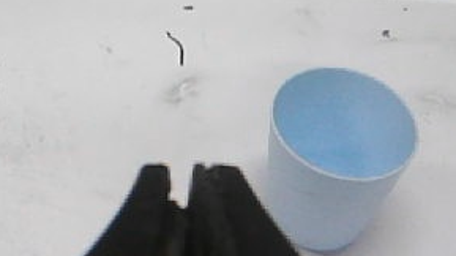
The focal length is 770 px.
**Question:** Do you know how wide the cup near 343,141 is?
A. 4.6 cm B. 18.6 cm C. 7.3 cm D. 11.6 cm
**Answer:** C

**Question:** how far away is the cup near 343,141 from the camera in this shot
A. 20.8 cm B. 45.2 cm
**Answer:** B

